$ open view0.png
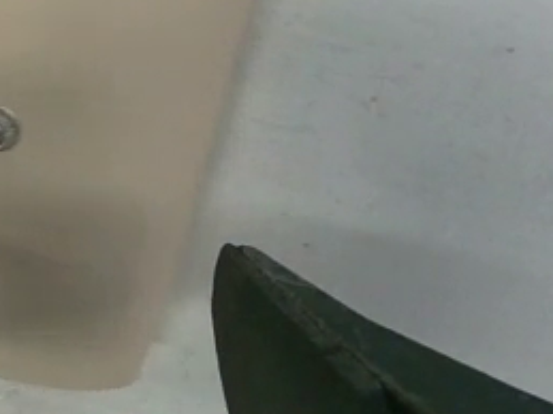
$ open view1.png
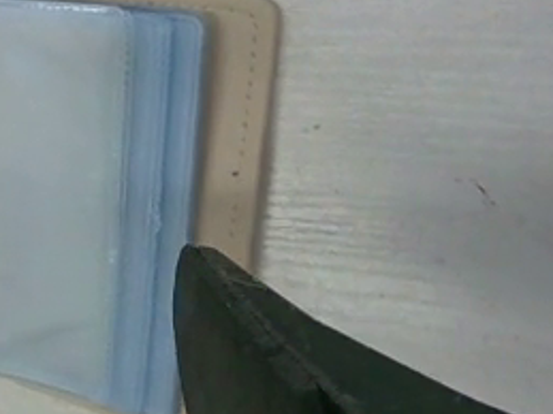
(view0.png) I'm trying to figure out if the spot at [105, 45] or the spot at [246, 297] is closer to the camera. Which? the spot at [246, 297]
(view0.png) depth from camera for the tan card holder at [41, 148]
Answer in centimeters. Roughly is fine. 19 cm
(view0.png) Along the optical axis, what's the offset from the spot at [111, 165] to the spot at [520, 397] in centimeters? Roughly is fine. -10 cm
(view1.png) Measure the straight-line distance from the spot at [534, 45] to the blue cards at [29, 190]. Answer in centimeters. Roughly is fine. 12 cm
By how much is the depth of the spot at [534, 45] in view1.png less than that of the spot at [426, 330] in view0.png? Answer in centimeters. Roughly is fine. 4 cm
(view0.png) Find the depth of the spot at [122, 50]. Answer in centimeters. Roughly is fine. 19 cm
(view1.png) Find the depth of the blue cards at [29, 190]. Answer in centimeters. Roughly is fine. 22 cm
